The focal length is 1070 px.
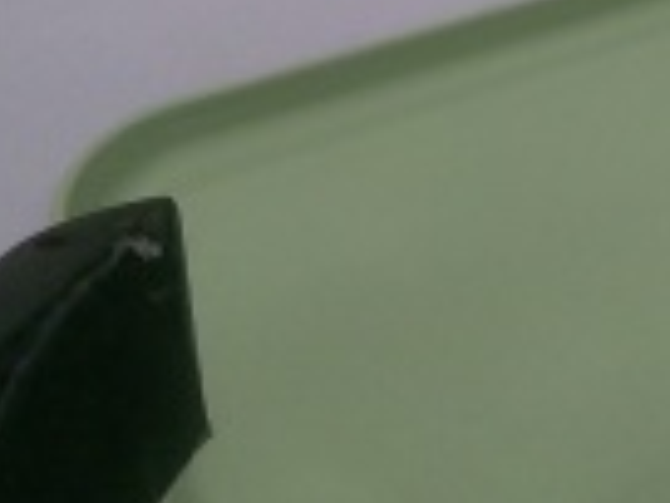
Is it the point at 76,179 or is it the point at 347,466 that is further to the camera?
the point at 76,179

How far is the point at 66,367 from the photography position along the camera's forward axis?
77 mm

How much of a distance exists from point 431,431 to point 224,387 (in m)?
0.042

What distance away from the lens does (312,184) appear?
0.842 ft

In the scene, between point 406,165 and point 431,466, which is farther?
point 406,165

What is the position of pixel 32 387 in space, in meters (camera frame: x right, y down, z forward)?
(-0.018, 0.008, 0.074)

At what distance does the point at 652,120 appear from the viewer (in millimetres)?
263

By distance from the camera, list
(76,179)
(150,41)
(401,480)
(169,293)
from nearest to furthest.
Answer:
(169,293)
(401,480)
(76,179)
(150,41)

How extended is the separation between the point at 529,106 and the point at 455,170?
1.19 inches

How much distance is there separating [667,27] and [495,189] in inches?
3.23

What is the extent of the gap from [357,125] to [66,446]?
0.652 feet

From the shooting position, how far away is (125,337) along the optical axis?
8.3cm

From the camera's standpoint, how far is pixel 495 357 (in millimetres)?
220

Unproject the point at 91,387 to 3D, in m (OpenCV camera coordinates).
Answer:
(-0.016, 0.009, 0.080)

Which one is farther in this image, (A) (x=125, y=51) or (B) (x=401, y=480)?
(A) (x=125, y=51)

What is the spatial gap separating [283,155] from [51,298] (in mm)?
188

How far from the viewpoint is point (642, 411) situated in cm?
20.9

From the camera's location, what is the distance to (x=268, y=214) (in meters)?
0.251

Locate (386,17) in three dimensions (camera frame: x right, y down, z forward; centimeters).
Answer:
(1.5, -6.7, 30.8)

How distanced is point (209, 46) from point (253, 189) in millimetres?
63

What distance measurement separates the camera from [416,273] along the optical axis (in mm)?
237

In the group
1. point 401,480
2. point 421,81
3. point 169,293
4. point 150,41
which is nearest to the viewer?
point 169,293

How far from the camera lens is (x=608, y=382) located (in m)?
0.214
